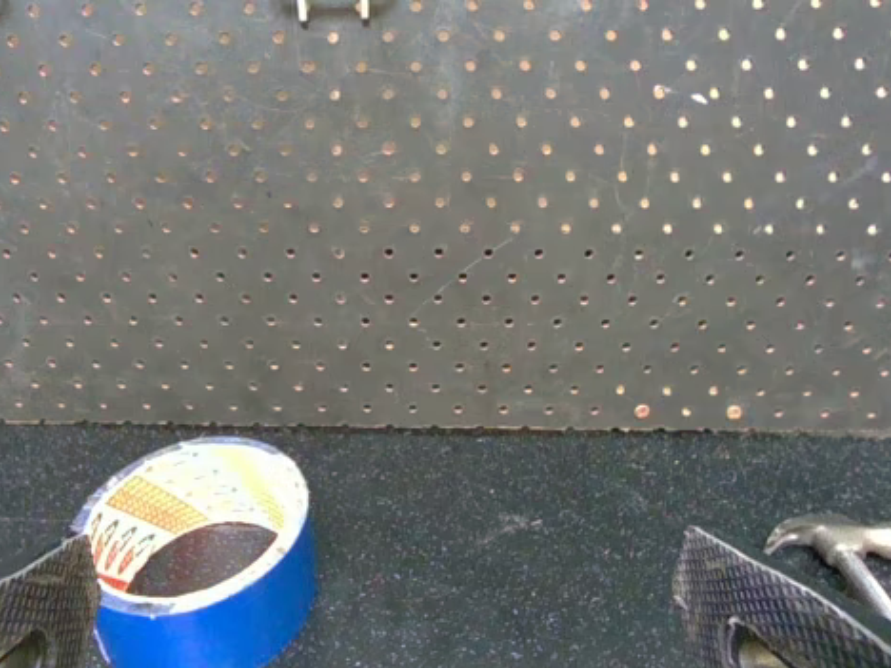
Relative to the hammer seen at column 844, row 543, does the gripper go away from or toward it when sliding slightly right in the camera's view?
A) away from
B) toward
B
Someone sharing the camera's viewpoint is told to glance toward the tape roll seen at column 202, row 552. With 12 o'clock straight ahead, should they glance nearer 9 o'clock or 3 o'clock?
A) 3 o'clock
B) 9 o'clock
B
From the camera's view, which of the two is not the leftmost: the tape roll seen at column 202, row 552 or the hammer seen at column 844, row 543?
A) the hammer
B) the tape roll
A
